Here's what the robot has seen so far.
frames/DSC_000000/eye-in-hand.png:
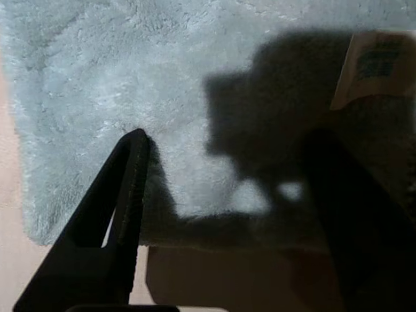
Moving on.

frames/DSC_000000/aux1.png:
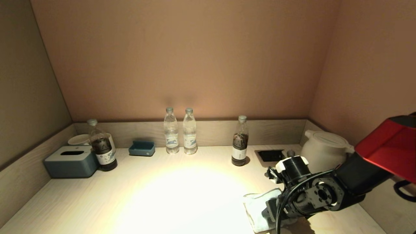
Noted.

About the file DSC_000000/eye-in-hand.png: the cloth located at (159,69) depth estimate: 100mm
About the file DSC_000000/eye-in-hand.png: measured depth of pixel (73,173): 110mm
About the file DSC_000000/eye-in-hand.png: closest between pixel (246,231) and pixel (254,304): Pixel (246,231)
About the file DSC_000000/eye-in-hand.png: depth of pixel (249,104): 99mm
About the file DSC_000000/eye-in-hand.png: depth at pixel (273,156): 104mm
